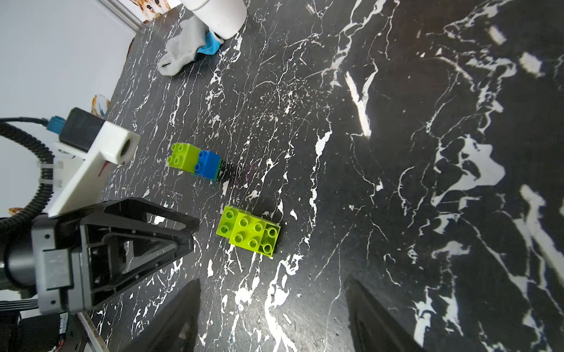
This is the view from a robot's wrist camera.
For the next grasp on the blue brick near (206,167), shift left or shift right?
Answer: left
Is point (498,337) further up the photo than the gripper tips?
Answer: no
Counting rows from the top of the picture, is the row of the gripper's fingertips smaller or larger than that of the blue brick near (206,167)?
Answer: larger
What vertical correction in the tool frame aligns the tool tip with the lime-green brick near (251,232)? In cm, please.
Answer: 4.8 down
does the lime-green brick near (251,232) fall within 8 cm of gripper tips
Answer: no
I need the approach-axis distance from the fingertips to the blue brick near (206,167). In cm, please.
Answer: 17.1
